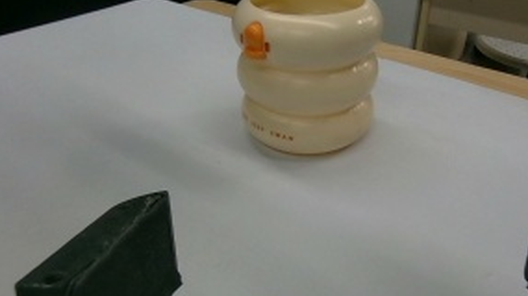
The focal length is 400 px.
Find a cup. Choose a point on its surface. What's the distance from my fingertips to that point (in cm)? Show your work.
Where the fingertips would meet: at (347, 206), depth ≈ 11.2 cm
Cup: at (308, 65), depth ≈ 25.0 cm
Forward = object depth - fingertip depth = 25.0 - 11.2 = 13.8 cm
Right of the fingertips ≈ -1.4 cm
Down from the fingertips ≈ -7.9 cm
Straight-line distance = √(forward² + right² + down²) = √(13.8² + (-1.4)² + (-7.9)²) = 16.0 cm
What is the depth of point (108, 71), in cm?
41.1
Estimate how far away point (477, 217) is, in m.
0.251
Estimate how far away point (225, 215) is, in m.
0.250
